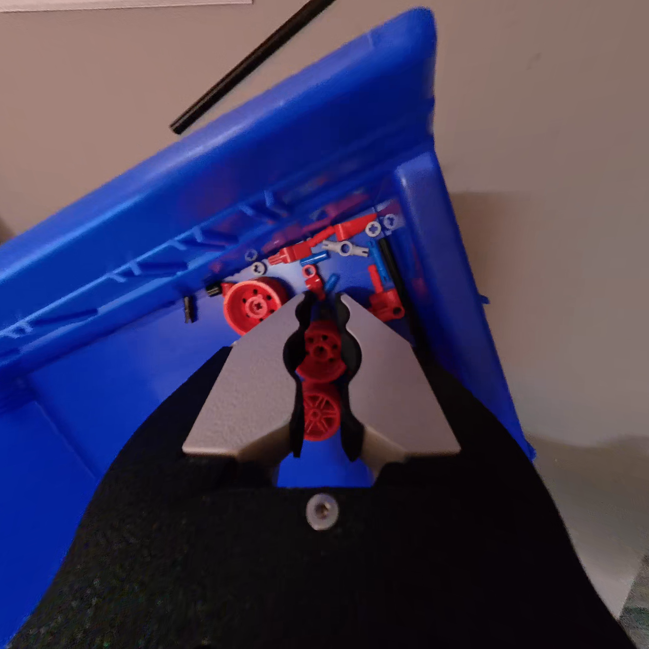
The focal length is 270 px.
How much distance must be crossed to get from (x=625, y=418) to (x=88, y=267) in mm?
270

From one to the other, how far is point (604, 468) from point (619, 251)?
0.14 m

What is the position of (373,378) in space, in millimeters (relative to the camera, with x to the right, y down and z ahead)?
(15, 17, 84)

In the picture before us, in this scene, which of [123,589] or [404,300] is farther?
[404,300]

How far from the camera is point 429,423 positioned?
71mm

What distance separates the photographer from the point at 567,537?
0.05 metres

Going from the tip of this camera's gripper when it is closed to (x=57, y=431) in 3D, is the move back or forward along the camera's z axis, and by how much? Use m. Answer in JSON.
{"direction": "forward", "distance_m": 0.043}

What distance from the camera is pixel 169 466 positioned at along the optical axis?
0.06m

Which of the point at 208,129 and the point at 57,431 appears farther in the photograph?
the point at 57,431

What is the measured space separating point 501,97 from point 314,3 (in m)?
0.09

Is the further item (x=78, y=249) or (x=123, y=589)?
(x=78, y=249)

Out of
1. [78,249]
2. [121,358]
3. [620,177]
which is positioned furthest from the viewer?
[121,358]

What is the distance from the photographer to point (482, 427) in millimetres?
70

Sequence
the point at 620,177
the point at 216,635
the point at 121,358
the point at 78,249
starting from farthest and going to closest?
the point at 121,358 → the point at 620,177 → the point at 78,249 → the point at 216,635

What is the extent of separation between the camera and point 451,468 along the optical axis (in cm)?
6.1

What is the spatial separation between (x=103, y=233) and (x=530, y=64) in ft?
0.59

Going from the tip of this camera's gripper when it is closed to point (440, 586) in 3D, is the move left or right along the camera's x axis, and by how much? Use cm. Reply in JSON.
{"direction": "right", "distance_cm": 1.8}

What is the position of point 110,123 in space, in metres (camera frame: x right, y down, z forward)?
(-0.112, -0.105, 0.142)

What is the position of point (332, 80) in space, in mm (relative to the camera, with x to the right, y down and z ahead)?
(1, -41, 45)

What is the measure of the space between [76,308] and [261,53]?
0.14 meters

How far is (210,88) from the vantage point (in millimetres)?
132

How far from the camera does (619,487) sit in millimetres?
177

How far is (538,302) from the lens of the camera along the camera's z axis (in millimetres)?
149

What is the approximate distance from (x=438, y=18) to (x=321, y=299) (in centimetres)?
13.5

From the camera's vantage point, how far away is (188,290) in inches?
5.74

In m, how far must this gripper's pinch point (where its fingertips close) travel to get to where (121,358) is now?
0.14

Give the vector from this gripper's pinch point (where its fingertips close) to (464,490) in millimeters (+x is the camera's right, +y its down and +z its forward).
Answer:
(29, 49, -96)
